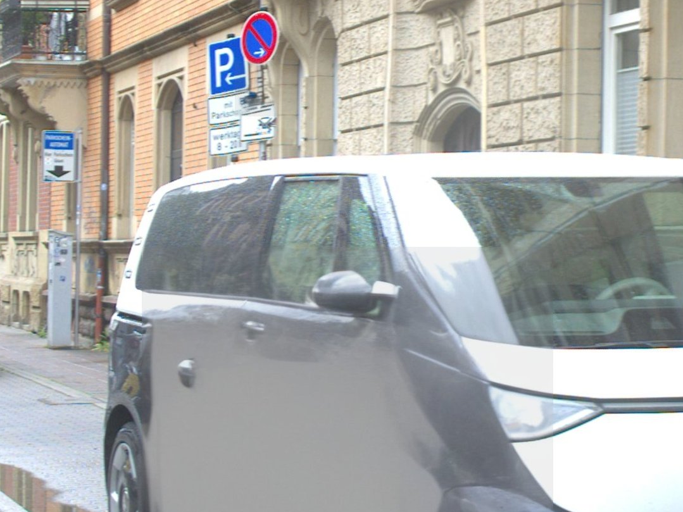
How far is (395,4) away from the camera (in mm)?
19205

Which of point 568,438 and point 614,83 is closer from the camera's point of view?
point 568,438

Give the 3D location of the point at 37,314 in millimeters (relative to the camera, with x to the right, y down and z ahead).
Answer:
(-5472, 1040, 38916)

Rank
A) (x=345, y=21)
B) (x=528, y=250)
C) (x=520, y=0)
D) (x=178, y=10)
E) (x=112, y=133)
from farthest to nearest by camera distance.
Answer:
(x=112, y=133) > (x=178, y=10) > (x=345, y=21) > (x=520, y=0) > (x=528, y=250)

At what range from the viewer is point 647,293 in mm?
7976

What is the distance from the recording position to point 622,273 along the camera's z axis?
28.8ft

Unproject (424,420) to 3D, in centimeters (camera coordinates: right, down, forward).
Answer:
(26, 50, 671)

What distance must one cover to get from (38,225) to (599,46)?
24.8m

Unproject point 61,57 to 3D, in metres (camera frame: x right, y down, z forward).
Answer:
(-4.42, -3.11, 34.24)

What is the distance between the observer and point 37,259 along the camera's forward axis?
39.1 m

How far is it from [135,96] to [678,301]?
2361cm

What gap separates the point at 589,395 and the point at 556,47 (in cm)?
936

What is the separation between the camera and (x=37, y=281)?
126 ft

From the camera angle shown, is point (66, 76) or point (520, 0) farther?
point (66, 76)

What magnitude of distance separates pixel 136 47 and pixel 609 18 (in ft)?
54.5

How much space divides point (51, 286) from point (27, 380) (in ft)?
40.5

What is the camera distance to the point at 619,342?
6704mm

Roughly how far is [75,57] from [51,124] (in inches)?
44.6

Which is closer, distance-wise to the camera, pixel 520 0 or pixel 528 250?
pixel 528 250

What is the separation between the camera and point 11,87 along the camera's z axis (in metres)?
39.0

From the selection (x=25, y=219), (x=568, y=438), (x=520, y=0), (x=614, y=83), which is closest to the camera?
(x=568, y=438)

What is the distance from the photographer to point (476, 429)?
6.56 m

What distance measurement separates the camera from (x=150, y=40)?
3006 centimetres
